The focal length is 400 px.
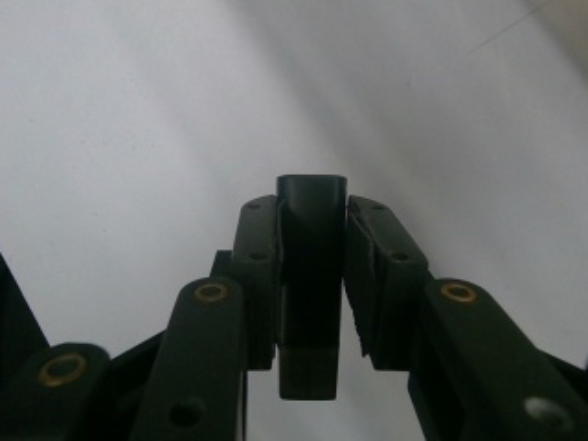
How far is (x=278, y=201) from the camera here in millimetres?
101

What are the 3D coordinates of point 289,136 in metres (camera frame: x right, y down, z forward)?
(-0.002, -0.035, 0.167)

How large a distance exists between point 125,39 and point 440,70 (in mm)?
137

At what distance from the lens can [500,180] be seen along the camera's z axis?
0.541 feet

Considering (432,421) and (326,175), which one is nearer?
(432,421)

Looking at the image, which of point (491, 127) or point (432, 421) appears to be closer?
point (432, 421)

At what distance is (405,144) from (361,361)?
0.09m

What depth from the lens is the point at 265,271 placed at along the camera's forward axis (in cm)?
7.5

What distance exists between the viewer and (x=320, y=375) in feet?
0.34

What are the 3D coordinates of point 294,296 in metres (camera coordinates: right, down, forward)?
(0.000, 0.019, 0.101)

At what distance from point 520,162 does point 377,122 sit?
0.06 meters

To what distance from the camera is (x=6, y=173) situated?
16.5 centimetres

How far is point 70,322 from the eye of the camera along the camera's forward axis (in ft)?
0.52

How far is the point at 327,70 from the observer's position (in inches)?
6.72

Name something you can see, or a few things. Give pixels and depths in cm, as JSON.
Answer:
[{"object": "small black block", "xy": [309, 283], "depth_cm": 10.1}]

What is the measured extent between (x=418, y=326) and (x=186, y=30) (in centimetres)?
15.8

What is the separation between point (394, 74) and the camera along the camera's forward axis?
171 millimetres

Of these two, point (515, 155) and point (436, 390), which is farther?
point (515, 155)
